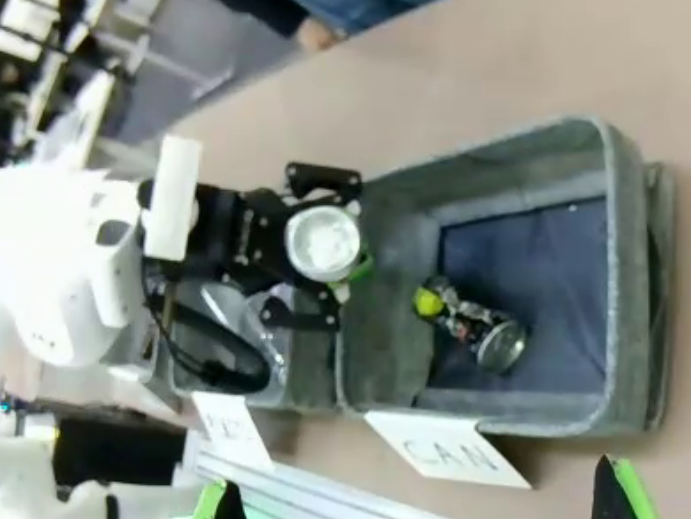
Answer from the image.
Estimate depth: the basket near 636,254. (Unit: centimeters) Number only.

41.4

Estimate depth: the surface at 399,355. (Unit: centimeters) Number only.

62.9

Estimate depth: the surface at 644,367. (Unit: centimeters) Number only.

40.8

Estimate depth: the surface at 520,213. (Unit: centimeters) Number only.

58.2

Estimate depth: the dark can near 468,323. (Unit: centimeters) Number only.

57.1

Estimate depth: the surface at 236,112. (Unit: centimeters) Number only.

116.9

